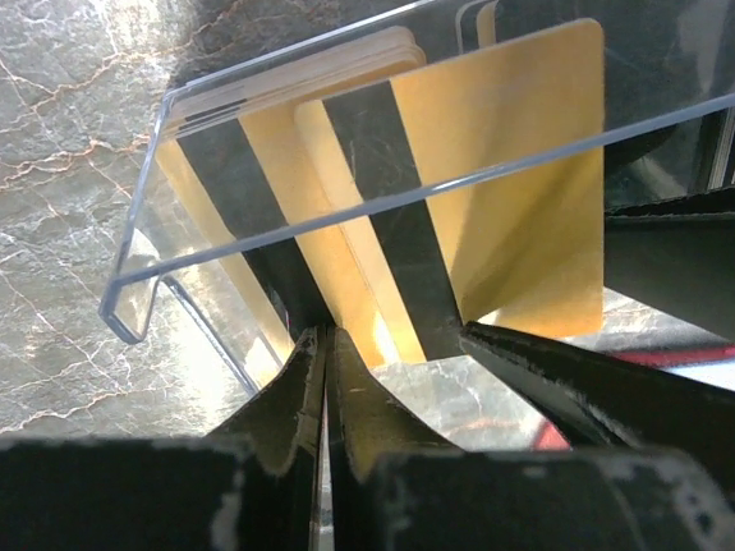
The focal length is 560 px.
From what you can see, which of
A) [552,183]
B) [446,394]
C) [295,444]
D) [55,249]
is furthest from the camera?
[446,394]

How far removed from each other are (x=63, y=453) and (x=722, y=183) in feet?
0.60

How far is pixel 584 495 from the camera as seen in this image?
0.03 meters

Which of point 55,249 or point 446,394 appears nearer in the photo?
point 55,249

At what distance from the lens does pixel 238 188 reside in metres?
0.11

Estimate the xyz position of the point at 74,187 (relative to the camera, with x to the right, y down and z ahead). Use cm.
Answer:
(-7.1, -2.2, 13.0)

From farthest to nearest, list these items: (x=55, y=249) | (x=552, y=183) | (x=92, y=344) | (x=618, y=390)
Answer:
(x=92, y=344) > (x=55, y=249) > (x=552, y=183) > (x=618, y=390)

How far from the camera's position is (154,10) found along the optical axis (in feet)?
0.35

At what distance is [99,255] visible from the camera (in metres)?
0.14

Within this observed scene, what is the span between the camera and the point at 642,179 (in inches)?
6.24

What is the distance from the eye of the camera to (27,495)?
30mm

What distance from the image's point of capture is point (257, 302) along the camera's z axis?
0.14 meters

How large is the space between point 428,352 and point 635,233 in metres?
0.06

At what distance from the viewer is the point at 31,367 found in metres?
0.17

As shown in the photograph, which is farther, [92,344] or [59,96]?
[92,344]

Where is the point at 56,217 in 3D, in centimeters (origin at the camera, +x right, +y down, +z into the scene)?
(-7.9, -1.5, 13.5)

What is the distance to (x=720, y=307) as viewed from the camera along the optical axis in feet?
0.41

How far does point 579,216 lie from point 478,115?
1.43 inches

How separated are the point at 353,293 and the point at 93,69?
7.6cm

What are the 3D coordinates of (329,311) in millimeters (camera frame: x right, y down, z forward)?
(-10, 9, 142)

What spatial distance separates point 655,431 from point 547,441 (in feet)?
0.58

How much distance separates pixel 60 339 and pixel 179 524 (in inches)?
6.22
